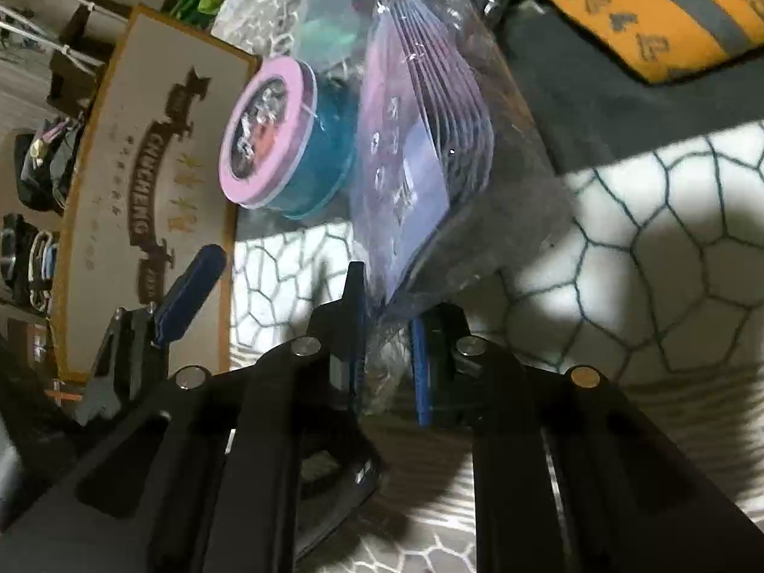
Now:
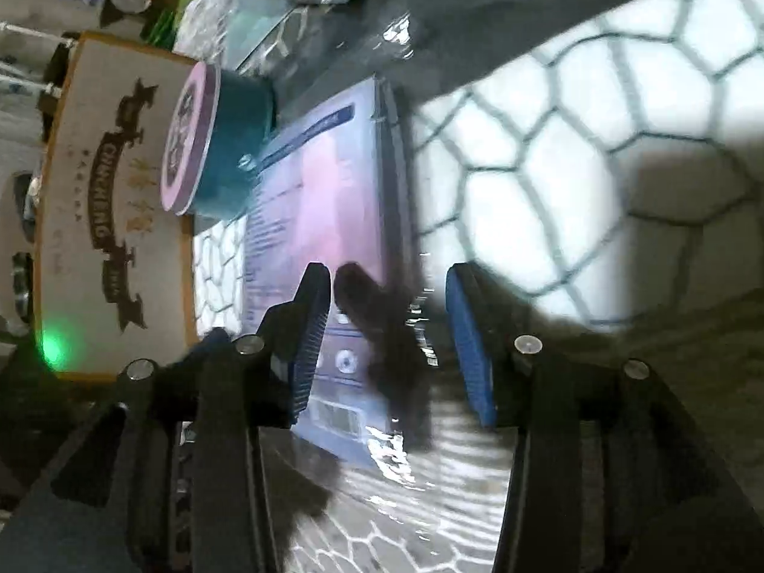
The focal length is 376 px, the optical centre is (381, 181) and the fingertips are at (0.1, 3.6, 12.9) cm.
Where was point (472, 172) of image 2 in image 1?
[592, 245]
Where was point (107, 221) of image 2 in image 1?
[148, 217]
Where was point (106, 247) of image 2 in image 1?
[144, 244]
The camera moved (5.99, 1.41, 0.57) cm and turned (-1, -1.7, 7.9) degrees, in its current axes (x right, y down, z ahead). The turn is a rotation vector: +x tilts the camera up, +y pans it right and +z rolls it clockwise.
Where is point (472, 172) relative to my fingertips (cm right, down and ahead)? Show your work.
In image 1: (592, 245)
Lens distortion: too large to triangulate
Depth ≈ 12.2 cm
Right of the camera = (x - centre x) * depth / focal length = (472 - 381) * 12.2 / 376 = 3.0 cm
Down from the camera = (y - centre y) * depth / focal length = (172 - 181) * 12.2 / 376 = -0.3 cm
Offset = (right, down, depth) - fingertips = (3.0, -0.3, 12.2) - (0.1, 3.6, 12.9) = (2.9, -3.9, -0.7) cm
Between the fingers? no
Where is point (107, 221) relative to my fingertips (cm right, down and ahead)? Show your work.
In image 1: (148, 217)
Lens distortion: too large to triangulate
Depth ≈ 25.1 cm
Right of the camera ≈ -22.8 cm
Down from the camera ≈ 3.4 cm
Offset = (right, down, depth) - fingertips = (-22.8, 3.4, 25.1) - (0.1, 3.6, 12.9) = (-22.9, -0.2, 12.2) cm
Between the fingers? no
